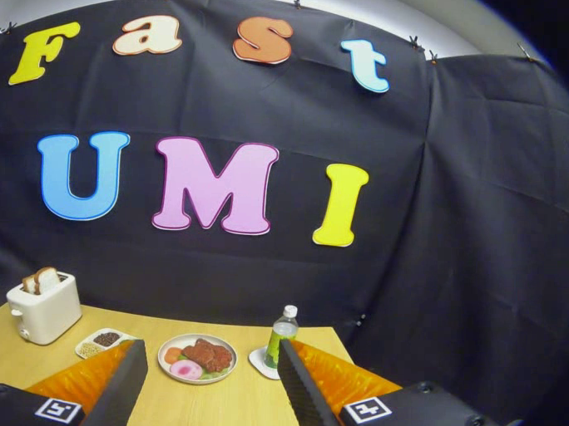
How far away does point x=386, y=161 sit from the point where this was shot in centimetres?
About 83.5 cm

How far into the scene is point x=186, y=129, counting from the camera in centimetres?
About 68.7 cm

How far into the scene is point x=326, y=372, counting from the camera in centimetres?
About 10.4 cm

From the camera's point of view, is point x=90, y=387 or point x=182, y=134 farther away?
Point x=182, y=134

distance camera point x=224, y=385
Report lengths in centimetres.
About 49.1 cm

